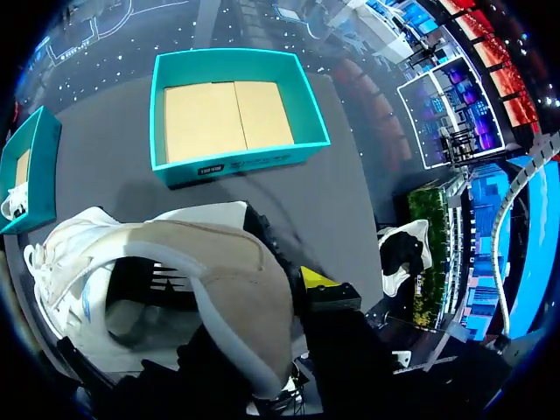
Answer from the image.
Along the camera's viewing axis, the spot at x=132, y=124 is 0.34 meters out.
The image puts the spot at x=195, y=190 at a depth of 0.40 meters.
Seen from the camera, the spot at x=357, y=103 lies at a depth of 1.95 meters.
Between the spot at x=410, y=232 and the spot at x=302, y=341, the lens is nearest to the spot at x=302, y=341.
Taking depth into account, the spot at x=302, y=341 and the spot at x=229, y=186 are 0.51 meters apart.
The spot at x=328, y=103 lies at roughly 0.62 meters from the camera.
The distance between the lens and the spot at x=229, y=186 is 0.44 meters.
